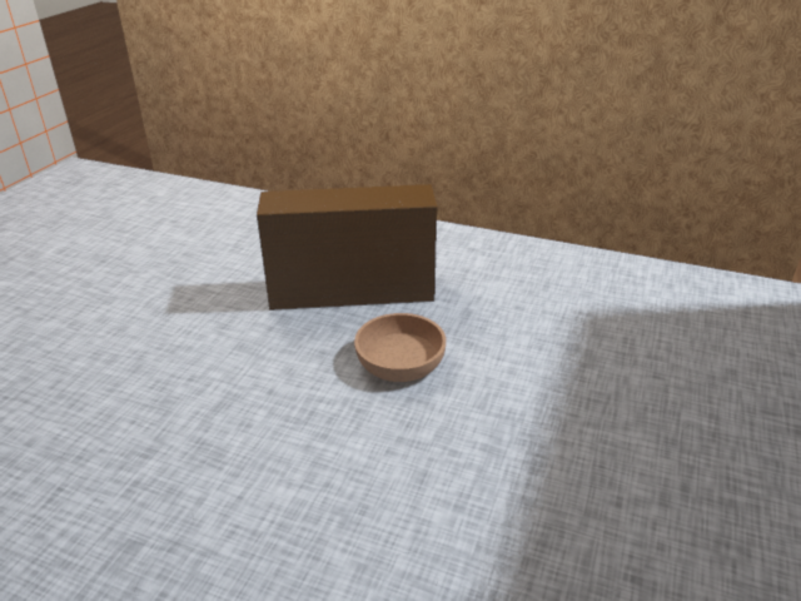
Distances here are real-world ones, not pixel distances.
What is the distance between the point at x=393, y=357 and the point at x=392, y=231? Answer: About 14 cm
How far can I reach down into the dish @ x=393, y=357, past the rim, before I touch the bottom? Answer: About 2 cm
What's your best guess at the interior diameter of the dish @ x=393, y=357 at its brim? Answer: About 9 cm
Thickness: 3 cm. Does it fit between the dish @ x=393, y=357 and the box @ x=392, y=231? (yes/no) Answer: Yes
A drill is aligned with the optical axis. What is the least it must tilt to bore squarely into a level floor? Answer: About 56 degrees
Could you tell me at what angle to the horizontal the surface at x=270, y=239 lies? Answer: About 90 degrees
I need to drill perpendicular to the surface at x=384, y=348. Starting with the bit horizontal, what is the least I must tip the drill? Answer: About 90 degrees
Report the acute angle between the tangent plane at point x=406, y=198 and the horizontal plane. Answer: About 0 degrees
